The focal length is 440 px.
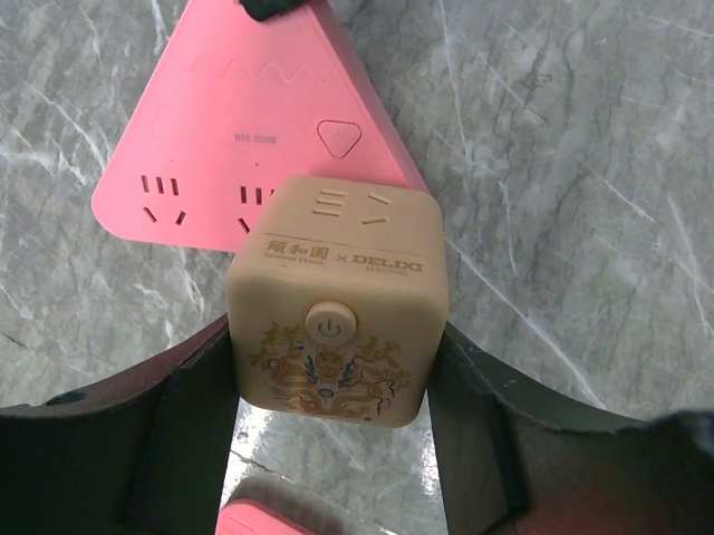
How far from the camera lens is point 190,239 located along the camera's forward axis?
188 millimetres

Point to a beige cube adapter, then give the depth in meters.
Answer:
[338, 294], 0.104 meters

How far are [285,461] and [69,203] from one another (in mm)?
171

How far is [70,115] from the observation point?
0.225 m

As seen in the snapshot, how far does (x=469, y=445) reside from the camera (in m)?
0.093

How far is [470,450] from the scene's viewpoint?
0.092 metres

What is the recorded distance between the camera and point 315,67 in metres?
0.146

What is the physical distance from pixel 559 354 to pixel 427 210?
0.121m

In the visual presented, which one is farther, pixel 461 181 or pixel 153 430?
pixel 461 181

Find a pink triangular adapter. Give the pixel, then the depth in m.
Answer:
(245,124), 0.157 m

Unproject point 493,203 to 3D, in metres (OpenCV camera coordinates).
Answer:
(0.067, -0.033, 0.213)

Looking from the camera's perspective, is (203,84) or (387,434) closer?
(203,84)

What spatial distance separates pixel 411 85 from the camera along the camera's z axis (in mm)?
218

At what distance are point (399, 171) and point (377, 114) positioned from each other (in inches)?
0.88

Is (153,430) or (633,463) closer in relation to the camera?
(633,463)

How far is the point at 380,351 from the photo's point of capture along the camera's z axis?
0.113 m

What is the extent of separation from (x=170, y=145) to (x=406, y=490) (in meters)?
0.186

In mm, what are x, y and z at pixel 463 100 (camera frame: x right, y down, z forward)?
(54, -84, 216)

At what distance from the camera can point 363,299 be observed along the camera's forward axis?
104 millimetres
